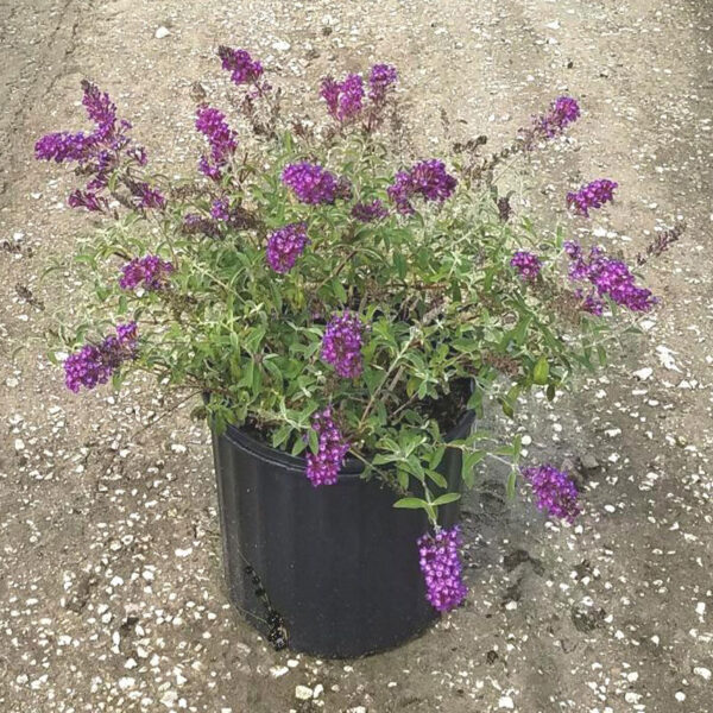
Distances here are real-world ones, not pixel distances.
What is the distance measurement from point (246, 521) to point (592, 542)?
1.07 metres

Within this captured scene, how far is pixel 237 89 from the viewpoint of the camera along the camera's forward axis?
502 cm

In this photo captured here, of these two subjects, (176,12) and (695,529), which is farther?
(176,12)

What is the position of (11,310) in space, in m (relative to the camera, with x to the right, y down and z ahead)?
(-1.23, -0.16, 3.79)

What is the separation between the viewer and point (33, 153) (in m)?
4.57

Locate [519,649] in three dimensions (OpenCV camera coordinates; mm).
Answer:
(416, 746, 2713)

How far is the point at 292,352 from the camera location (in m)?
2.23

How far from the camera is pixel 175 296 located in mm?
2152

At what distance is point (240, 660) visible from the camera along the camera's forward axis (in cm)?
266

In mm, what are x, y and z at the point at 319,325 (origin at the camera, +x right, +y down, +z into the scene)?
(-81, -68, 2316)

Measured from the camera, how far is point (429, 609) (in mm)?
2645

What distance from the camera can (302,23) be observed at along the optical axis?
5523 millimetres

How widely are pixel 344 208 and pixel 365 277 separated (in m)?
0.16

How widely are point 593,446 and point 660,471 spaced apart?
0.21 m

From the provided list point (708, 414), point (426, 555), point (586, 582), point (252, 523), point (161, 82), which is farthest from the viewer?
point (161, 82)

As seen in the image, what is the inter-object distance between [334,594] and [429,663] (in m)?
0.37

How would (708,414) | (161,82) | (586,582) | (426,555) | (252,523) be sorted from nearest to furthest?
(426,555) → (252,523) → (586,582) → (708,414) → (161,82)

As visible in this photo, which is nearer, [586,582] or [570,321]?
[570,321]

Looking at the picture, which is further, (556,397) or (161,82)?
(161,82)

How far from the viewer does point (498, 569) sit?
2902 mm

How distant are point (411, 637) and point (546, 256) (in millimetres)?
1027

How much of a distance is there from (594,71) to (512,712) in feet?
11.8

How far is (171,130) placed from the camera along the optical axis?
4.75 m
